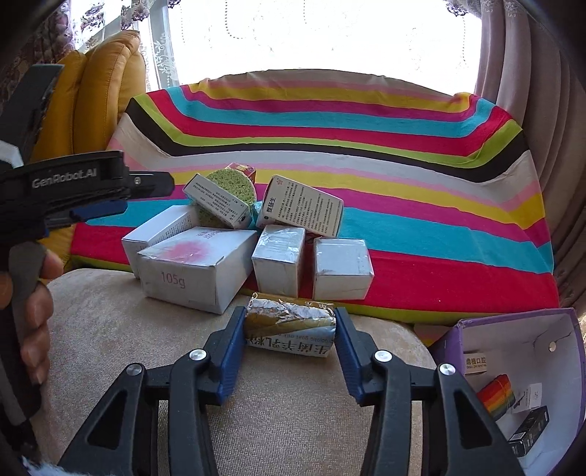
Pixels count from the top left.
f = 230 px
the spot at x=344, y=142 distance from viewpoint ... 0.42 m
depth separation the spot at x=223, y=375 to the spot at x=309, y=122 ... 0.41 m
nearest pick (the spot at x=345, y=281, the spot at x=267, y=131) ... The spot at x=345, y=281
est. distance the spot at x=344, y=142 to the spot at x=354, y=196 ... 0.21 m
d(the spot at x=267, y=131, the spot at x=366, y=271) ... 0.44 m
